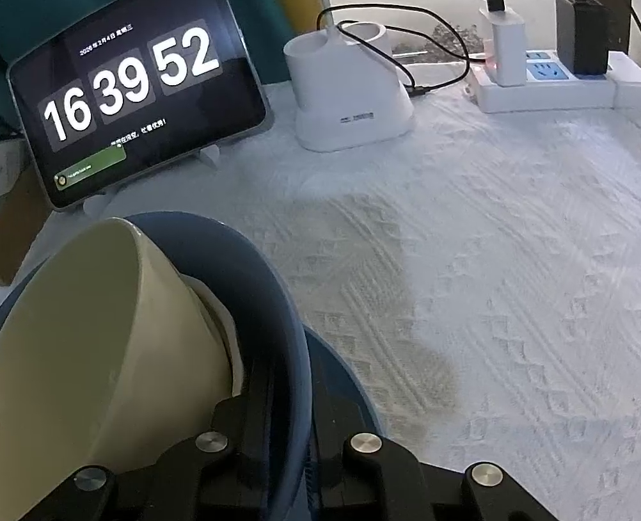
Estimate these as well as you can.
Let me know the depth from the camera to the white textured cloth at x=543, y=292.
197mm
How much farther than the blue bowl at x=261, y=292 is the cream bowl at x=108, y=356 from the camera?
25mm
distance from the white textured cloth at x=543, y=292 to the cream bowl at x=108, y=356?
223mm
